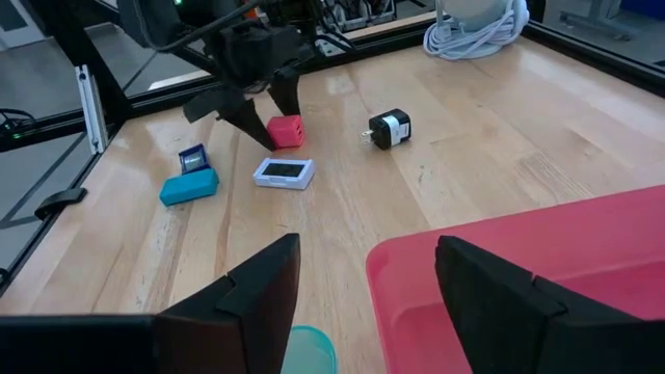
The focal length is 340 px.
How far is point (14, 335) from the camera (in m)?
0.04
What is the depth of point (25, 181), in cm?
225.0
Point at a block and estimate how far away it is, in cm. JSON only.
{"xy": [190, 186], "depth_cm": 38.4}
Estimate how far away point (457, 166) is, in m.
0.34
